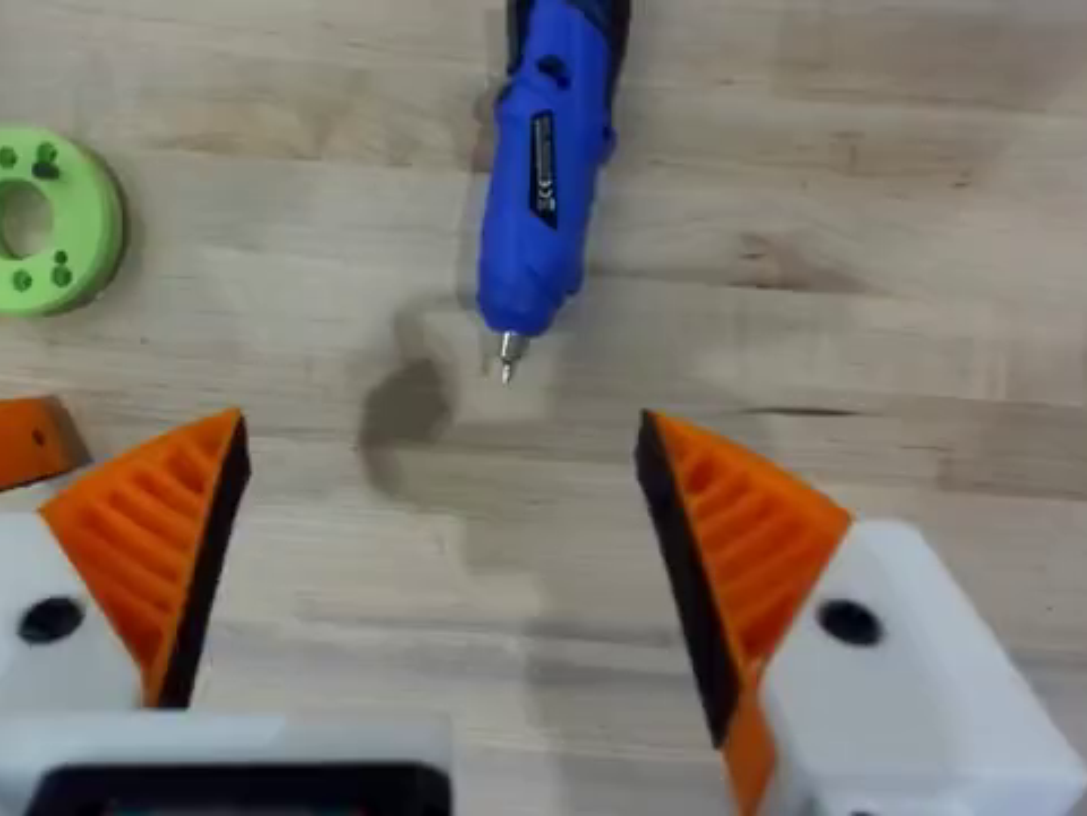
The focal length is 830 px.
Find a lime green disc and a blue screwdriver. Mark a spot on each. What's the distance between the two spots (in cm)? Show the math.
Lime green disc: at (10, 157), depth ≈ 39.1 cm
Blue screwdriver: at (562, 32), depth ≈ 36.2 cm
Gap across the image ≈ 26.1 cm
Depth gap = 39.1 - 36.2 = 2.9 cm
Distance = √(gap across the image² + depth gap²) = √(26.1² + 2.9²) = 26.3 cm
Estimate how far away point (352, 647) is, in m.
0.42
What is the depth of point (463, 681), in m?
0.42
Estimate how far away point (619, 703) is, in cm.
41.9
